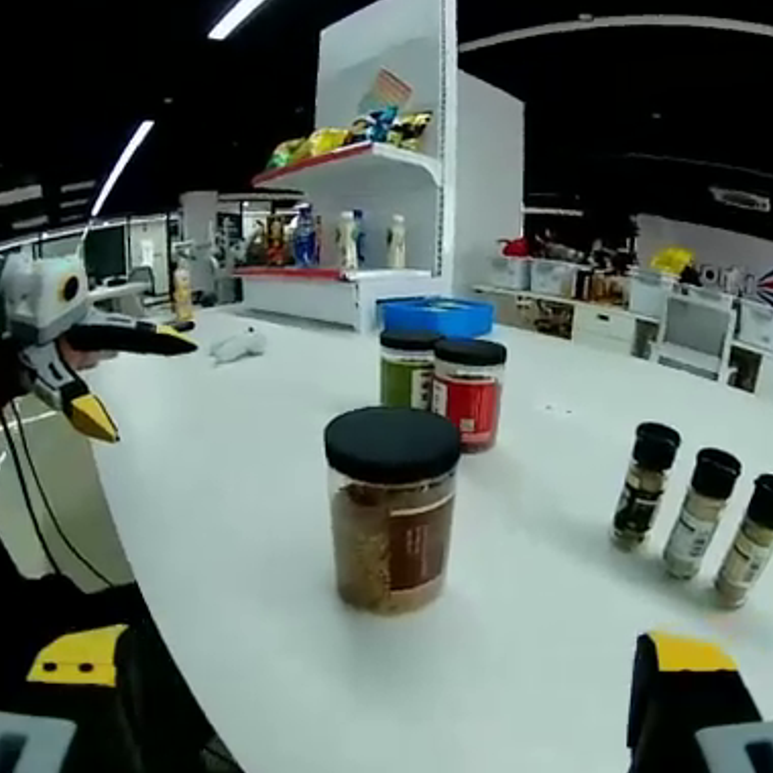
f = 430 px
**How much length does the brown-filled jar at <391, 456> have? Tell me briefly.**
0.141 metres.

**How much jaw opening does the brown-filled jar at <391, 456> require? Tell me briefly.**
0.074 metres, roughly.

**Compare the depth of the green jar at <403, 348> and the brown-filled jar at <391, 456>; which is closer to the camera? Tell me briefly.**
That would be the brown-filled jar.

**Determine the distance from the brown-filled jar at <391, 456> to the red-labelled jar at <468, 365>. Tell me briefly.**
approx 0.254 metres

